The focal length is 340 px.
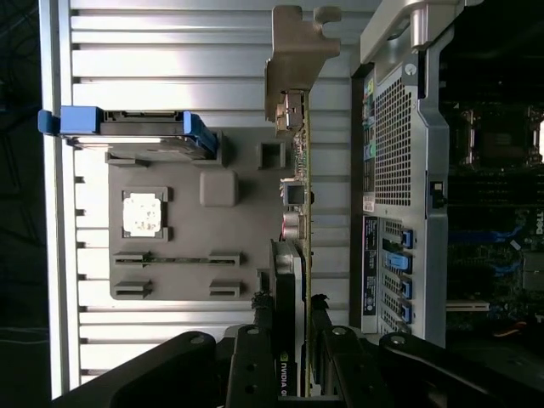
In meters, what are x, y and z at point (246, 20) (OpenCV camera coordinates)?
(-0.029, -0.224, 0.397)

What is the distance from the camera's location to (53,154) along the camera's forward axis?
0.40 metres

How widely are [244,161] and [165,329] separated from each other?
0.746 feet

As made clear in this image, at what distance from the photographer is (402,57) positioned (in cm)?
27.3

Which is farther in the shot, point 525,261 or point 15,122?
point 15,122

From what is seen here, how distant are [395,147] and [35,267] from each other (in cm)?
143.5

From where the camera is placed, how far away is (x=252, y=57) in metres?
0.40

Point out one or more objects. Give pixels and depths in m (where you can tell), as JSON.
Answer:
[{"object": "gpu", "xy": [288, 256], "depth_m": 0.145}, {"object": "silver bracket", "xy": [293, 59]}]

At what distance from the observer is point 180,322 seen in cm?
41.0

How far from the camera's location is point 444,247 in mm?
241

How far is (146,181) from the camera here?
0.40 m

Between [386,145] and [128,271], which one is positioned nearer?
[386,145]

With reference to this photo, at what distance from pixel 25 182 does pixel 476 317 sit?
4.871ft

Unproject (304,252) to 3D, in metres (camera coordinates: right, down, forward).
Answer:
(0.014, 0.019, 0.145)

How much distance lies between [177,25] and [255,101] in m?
0.13

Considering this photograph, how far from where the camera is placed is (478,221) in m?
0.39

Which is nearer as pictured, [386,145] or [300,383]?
[300,383]

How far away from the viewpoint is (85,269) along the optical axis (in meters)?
0.41
